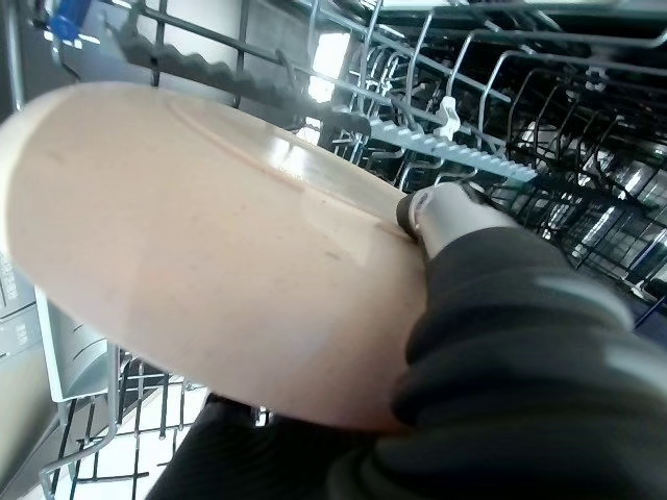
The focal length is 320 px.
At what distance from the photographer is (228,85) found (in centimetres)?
12.2

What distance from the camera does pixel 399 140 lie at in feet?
0.587

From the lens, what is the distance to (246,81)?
0.124m

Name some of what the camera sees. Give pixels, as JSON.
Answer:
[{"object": "plate", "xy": [208, 250]}]
